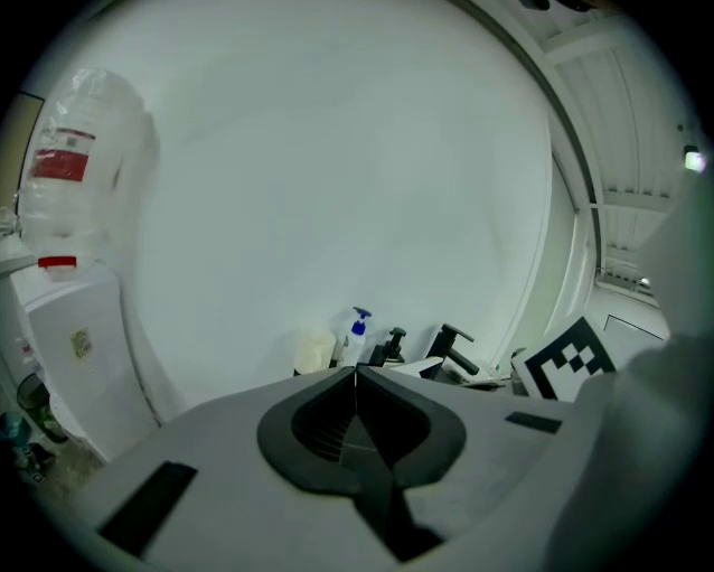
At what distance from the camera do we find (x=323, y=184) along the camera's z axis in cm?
32.7

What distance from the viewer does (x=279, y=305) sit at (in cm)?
37.0

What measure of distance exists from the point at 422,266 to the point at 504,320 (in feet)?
1.820

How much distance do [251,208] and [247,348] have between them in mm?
336

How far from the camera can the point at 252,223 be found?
1.026 ft

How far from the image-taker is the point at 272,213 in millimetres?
318

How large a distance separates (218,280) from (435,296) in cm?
56.9

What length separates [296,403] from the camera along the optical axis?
6.1cm

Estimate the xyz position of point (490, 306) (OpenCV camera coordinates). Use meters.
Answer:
(0.520, 0.080, 0.555)

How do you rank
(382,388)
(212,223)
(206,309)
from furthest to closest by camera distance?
1. (206,309)
2. (212,223)
3. (382,388)

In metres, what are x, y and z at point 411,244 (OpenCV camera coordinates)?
(0.138, -0.106, 0.411)

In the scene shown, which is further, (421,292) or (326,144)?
(421,292)

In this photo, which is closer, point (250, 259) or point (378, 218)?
point (250, 259)

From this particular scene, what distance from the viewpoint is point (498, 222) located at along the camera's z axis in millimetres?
467

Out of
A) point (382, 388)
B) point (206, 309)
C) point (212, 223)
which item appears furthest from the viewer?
point (206, 309)

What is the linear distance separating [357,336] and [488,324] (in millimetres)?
572

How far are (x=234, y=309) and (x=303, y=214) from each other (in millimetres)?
273

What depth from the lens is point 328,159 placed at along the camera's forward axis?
0.314 m

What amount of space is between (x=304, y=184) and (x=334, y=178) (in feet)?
0.210

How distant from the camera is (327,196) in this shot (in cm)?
33.6

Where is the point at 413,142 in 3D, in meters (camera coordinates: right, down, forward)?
(0.144, -0.366, 0.341)

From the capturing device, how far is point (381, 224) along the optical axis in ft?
1.247

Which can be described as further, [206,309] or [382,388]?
[206,309]
